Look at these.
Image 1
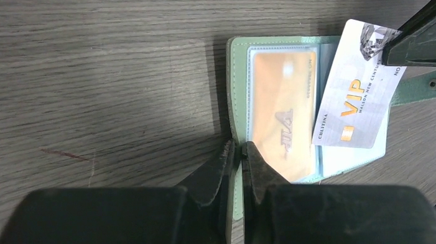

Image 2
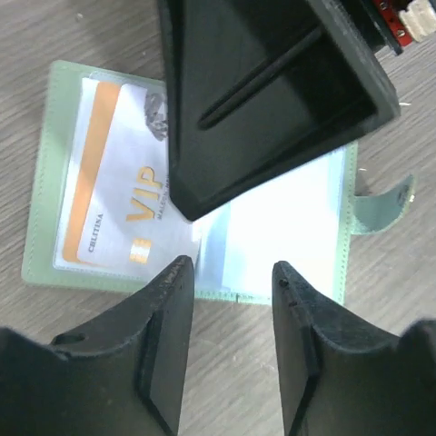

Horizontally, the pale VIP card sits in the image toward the left.
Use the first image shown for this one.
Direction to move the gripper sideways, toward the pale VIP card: right.
